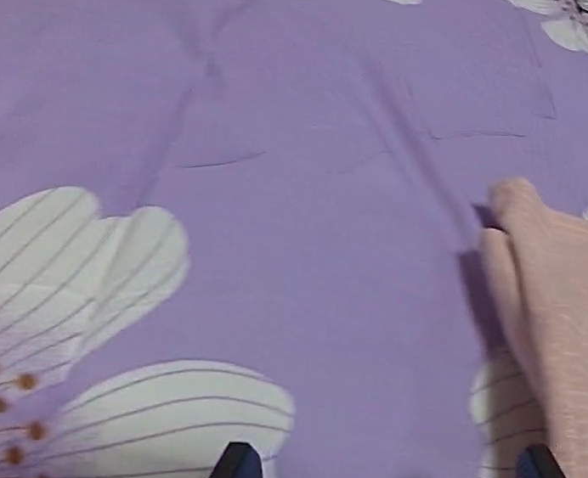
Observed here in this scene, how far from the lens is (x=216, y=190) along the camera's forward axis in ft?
0.72

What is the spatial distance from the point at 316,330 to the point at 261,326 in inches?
0.79

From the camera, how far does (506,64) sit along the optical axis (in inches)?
14.72

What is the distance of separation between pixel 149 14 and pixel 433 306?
252mm

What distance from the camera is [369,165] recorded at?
250 mm

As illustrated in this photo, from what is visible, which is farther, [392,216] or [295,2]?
[295,2]

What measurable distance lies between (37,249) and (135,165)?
0.06 meters

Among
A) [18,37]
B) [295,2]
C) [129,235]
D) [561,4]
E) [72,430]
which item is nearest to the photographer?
[72,430]

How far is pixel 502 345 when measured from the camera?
197 millimetres

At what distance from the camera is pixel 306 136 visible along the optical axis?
255 mm

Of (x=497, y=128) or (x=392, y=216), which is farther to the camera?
(x=497, y=128)

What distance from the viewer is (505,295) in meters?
0.19

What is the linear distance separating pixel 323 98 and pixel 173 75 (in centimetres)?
8.2

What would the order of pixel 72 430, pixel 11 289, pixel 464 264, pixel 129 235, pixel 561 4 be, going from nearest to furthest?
pixel 72 430 < pixel 11 289 < pixel 129 235 < pixel 464 264 < pixel 561 4

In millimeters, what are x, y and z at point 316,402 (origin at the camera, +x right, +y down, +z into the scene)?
(7, 54, 167)

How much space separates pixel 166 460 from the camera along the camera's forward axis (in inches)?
5.63

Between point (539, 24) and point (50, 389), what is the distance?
20.55 inches

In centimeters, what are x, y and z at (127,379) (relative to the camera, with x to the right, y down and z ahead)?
(-5.5, 4.3, 15.7)

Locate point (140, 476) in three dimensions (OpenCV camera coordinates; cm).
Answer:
(-4.8, 6.8, 13.9)

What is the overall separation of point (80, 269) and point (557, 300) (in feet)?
0.59

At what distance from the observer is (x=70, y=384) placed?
0.15 m

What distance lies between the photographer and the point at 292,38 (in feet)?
1.04

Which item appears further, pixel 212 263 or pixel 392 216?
pixel 392 216
